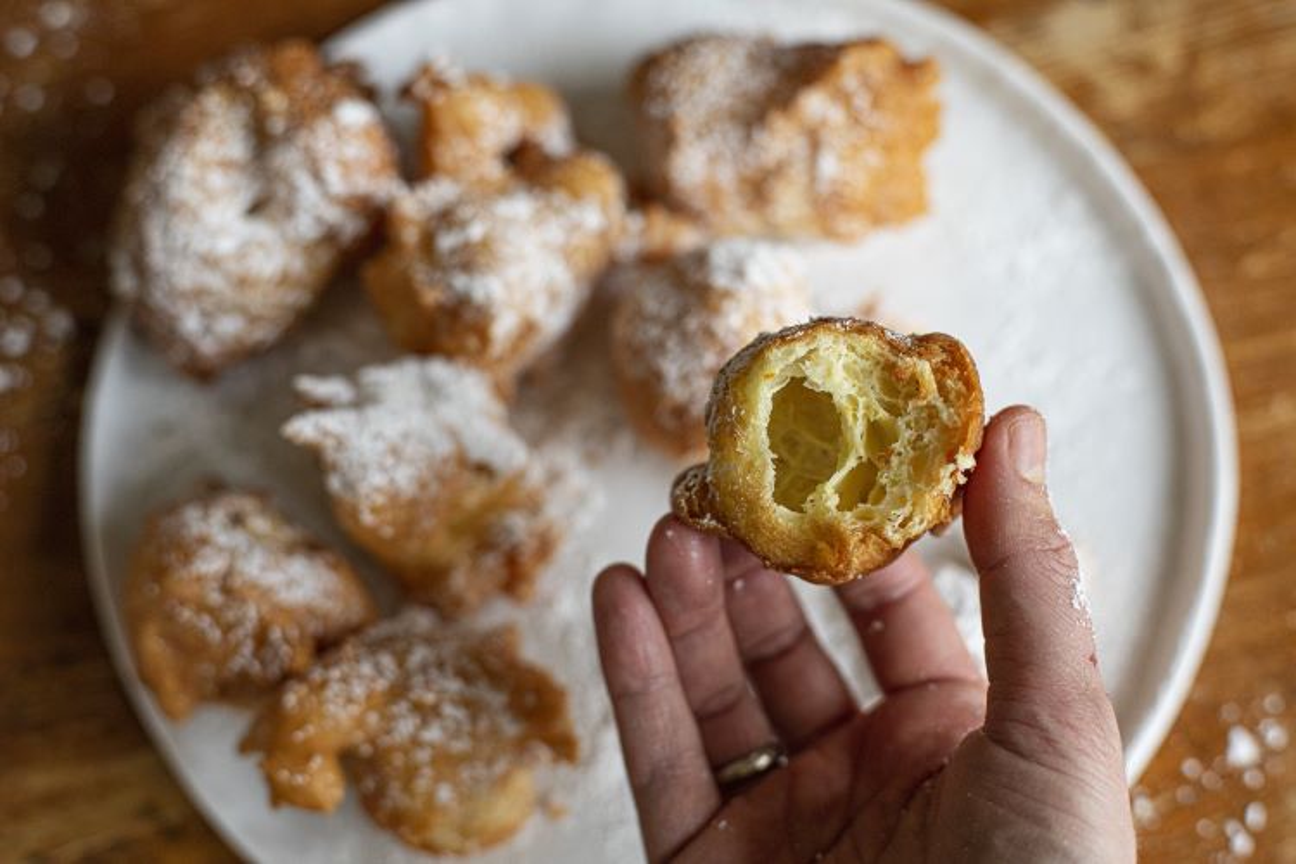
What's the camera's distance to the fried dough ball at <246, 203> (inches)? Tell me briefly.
The depth is 16.2 in.

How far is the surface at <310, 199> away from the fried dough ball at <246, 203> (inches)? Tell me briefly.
Just about 0.6 in.

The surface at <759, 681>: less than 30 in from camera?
yes

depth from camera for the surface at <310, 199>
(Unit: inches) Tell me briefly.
It's roughly 16.0 in from the lens.

